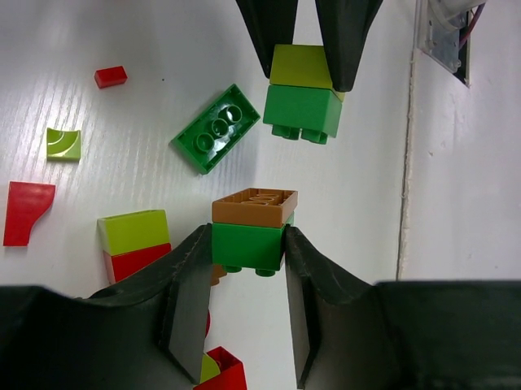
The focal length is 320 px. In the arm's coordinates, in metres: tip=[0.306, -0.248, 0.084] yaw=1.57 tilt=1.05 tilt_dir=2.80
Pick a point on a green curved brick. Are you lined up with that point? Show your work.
Green curved brick: at (63, 144)
Spot straight below the gripper: (249, 234)
Gap right in the picture ≈ -0.078 m
Gap up in the picture ≈ 0.049 m
Picture right, in the arm's axes = (cos(yaw), sin(yaw)) = (cos(1.57), sin(1.57)) = (0.001, 1.000)
Picture up, in the arm's axes = (-sin(yaw), cos(yaw)) = (-1.000, 0.001)
Move = gap right × picture right + gap up × picture up = -0.078 × (0.001, 1.000) + 0.049 × (-1.000, 0.001) = (-0.049, -0.078) m
Target = tip + move = (0.306, -0.248) + (-0.049, -0.078) = (0.257, -0.326) m
Distance to move = √((-0.049)² + (-0.078)²) = 0.092 m
Lined up (within 0.02 m)? 0.092 ≥ 0.02, so no
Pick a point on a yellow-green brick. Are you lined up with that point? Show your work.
Yellow-green brick: at (125, 233)
Spot straight below the gripper: (249, 234)
Gap right in the picture ≈ -0.047 m
Gap up in the picture ≈ 0.000 m
Picture right, in the arm's axes = (cos(yaw), sin(yaw)) = (cos(1.57), sin(1.57)) = (0.001, 1.000)
Picture up, in the arm's axes = (-sin(yaw), cos(yaw)) = (-1.000, 0.001)
Move = gap right × picture right + gap up × picture up = -0.047 × (0.001, 1.000) + 0.000 × (-1.000, 0.001) = (0.000, -0.047) m
Target = tip + move = (0.306, -0.248) + (0.000, -0.047) = (0.306, -0.295) m
Distance to move = √(0.000² + (-0.047)²) = 0.047 m
Lined up (within 0.02 m)? 0.047 ≥ 0.02, so no
